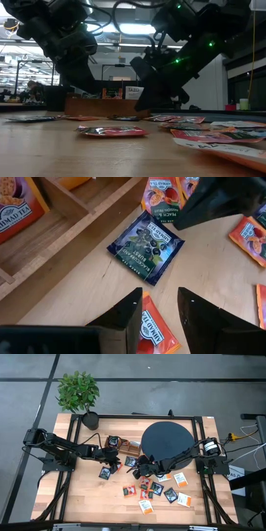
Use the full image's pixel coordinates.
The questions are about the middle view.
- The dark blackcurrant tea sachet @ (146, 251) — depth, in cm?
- 18.1cm.
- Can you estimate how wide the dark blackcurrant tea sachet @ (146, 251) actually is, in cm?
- 6.4cm.
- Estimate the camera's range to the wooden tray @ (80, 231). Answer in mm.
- 124mm.
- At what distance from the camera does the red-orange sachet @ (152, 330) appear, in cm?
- 15.3cm.
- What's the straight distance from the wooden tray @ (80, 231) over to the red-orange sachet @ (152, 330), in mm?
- 110mm.
